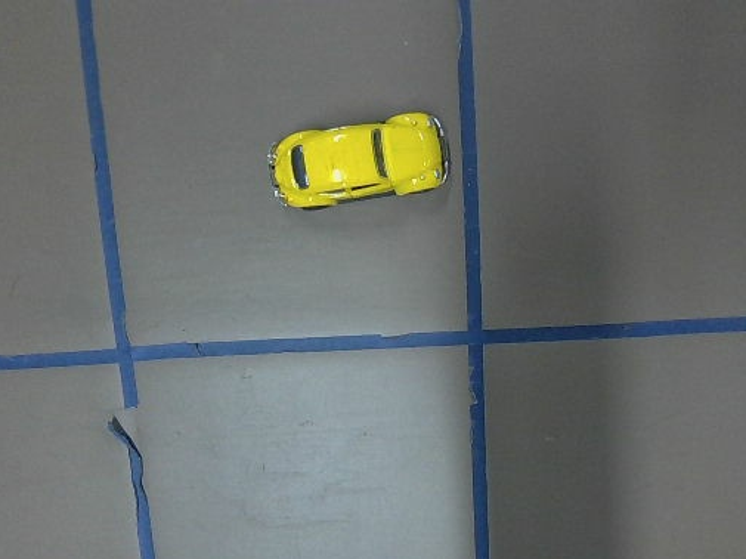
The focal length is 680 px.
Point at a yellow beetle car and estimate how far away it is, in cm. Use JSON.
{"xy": [321, 169], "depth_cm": 41.9}
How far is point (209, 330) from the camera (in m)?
0.468
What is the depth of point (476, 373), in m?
0.471
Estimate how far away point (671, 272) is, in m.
0.458
